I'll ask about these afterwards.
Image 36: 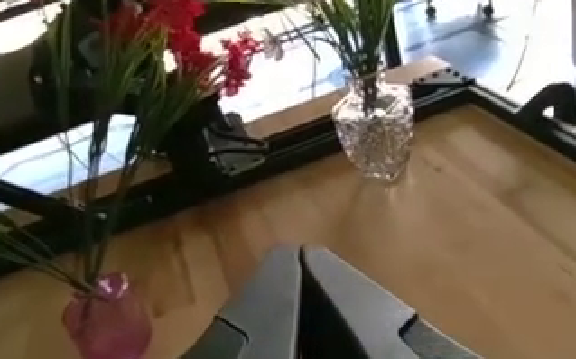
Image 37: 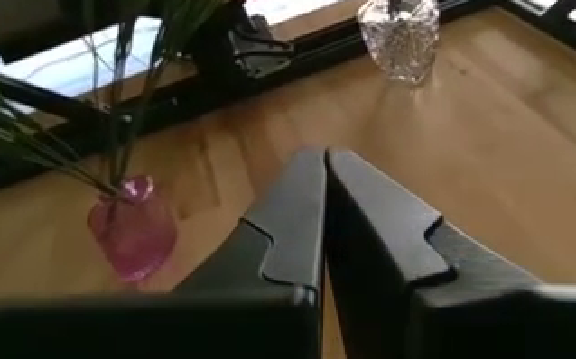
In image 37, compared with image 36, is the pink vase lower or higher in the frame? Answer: higher
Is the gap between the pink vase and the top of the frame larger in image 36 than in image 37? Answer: yes
